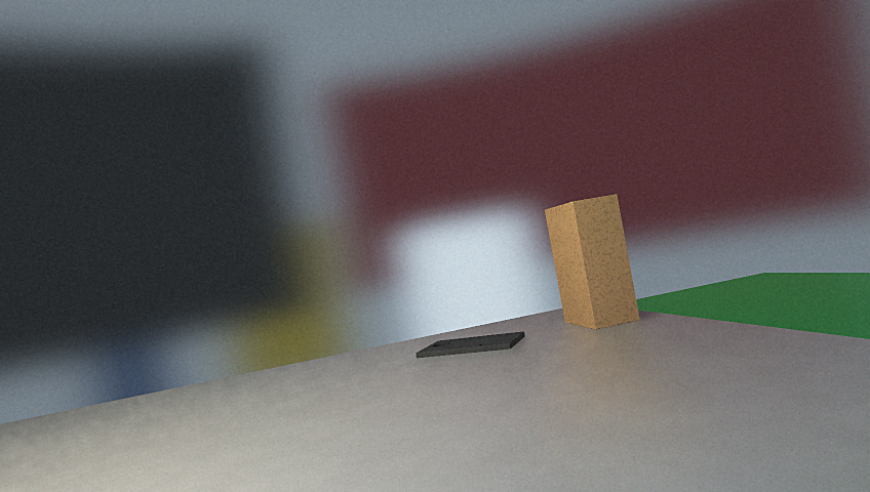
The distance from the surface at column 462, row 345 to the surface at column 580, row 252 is 274 mm.
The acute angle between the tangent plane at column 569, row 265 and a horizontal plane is 90°.
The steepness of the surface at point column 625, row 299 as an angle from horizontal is 90°.
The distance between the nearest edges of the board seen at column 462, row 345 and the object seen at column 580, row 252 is 108 mm.
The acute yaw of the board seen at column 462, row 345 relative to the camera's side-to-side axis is 23°.
